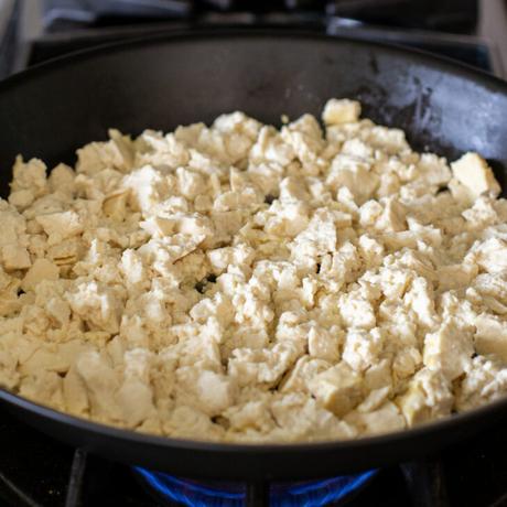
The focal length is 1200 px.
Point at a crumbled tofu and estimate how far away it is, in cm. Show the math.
Location: (475, 175)
Endpoints: (456, 160), (497, 194)
Size in the image = √((497 - 456)² + (194 - 160)²) = 53 px
True size ≈ 2.9 cm
Depth = focal length × true size / size in the image = 1200 × 2.9 / 53 = 65.7 cm
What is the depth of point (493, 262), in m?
0.60
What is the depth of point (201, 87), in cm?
70.6
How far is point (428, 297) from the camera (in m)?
0.57
